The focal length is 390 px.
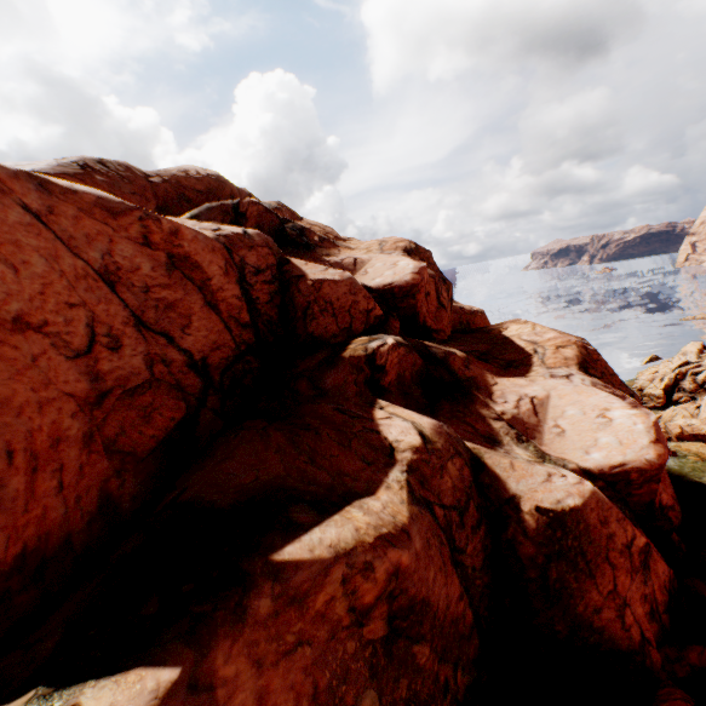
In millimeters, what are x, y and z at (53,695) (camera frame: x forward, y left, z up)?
(5420, 4177, -4796)

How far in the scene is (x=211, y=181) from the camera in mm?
31361

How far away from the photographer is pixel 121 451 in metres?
12.0

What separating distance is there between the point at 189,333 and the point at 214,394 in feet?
9.55

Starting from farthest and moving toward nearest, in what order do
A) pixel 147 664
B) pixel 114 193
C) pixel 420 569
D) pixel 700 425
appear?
pixel 700 425, pixel 114 193, pixel 420 569, pixel 147 664

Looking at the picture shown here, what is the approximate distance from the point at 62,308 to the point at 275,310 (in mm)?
10709

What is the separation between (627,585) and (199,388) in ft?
59.1

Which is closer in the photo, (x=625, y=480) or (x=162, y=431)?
(x=162, y=431)

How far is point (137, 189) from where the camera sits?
26615mm

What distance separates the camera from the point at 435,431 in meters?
14.6

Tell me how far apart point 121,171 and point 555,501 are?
31958 millimetres

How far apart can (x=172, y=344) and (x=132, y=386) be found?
2.95 metres

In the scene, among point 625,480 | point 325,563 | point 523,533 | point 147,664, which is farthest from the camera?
point 625,480

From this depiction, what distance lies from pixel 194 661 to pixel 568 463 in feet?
51.6

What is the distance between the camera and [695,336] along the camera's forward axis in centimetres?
6518

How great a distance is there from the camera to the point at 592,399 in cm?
1912

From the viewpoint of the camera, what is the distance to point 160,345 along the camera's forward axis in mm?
15736

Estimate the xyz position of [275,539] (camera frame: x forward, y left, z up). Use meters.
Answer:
(8.23, 1.65, -3.99)

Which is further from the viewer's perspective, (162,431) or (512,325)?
(512,325)

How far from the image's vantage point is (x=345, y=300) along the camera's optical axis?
2203cm

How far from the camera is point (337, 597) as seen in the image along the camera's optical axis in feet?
26.2

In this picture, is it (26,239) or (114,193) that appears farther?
(114,193)

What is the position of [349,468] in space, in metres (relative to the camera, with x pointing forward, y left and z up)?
(12.37, 0.11, -3.70)
